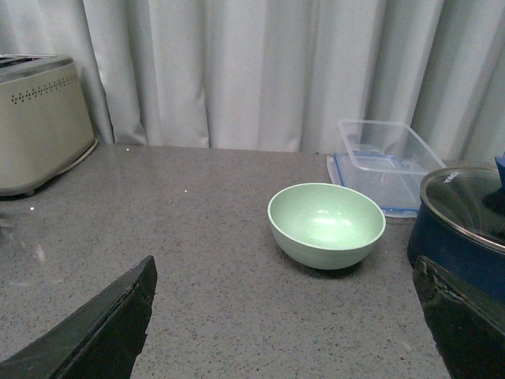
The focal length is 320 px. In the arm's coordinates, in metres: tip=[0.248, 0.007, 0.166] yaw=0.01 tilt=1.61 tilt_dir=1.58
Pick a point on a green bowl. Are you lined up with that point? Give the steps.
Green bowl: pixel (327, 226)
Spot straight below the gripper: below the image
Offset right in the image ≈ 0.088 m
Offset up in the image ≈ 0.277 m
Image right, in the arm's axes = (cos(yaw), sin(yaw)) = (cos(0.01), sin(0.01)) = (1.000, 0.010)
Image up, in the arm's axes = (-sin(yaw), cos(yaw)) = (-0.010, 1.000)
Move = offset right × image right + offset up × image up = 0.088 × (1.000, 0.010) + 0.277 × (-0.010, 1.000) = (0.085, 0.278) m
Target = tip + move = (0.248, 0.007) + (0.085, 0.278) = (0.333, 0.285) m
Distance to move = √(0.085² + 0.278²) = 0.291 m
Lined up (within 0.02 m)? 0.291 ≥ 0.02, so no
